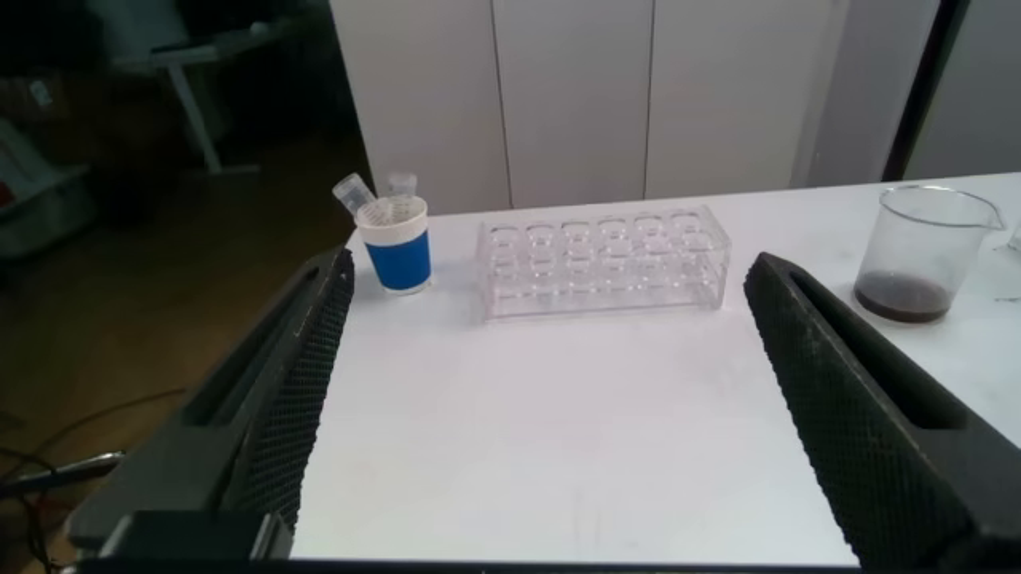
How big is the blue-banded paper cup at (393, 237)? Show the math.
Real size ≈ 10.2 cm
Edges: (391, 201), (397, 293)
Apparent size = √((397 − 391)² + (293 − 201)²) = 92 px
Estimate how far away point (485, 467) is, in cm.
37.9
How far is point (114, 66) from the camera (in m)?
2.952
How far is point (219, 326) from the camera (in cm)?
192.4
